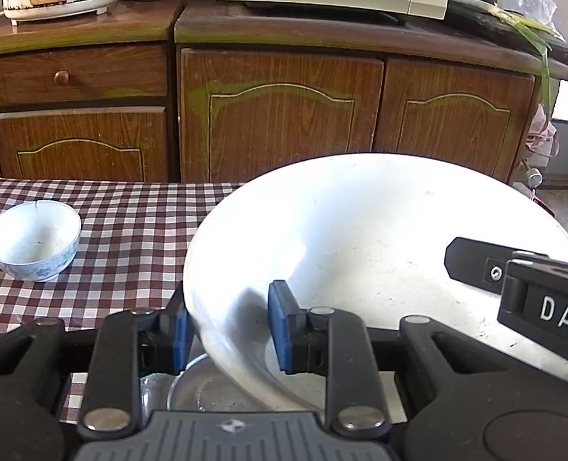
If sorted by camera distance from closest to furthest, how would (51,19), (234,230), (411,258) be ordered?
(234,230) < (411,258) < (51,19)

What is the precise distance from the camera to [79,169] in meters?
0.78

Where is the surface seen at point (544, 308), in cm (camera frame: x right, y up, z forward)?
(7.2, -2.3, 10.2)

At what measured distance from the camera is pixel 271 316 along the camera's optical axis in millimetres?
145

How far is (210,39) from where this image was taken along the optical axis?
2.173 feet

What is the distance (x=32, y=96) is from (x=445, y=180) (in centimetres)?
76.2

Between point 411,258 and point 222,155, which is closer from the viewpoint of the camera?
point 411,258

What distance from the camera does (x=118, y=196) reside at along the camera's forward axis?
66.1cm

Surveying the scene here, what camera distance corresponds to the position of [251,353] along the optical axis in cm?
14.1

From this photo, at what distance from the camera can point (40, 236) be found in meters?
0.51

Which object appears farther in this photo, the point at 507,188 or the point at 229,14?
the point at 229,14

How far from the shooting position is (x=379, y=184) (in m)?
0.20

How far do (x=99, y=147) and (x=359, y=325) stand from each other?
0.78m

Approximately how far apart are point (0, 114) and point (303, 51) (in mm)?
591

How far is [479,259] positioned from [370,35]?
645mm

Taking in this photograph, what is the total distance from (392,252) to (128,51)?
2.129 feet

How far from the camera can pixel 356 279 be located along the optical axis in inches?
7.51

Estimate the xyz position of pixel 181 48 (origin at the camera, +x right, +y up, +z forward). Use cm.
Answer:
(-16.9, 30.8, 66.9)

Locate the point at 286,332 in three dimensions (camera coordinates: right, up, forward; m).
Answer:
(0.001, -0.028, 0.115)

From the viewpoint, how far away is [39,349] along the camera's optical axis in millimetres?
78

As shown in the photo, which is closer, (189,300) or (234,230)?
(189,300)

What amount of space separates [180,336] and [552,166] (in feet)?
6.97

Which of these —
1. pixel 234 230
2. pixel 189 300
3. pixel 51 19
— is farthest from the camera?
pixel 51 19
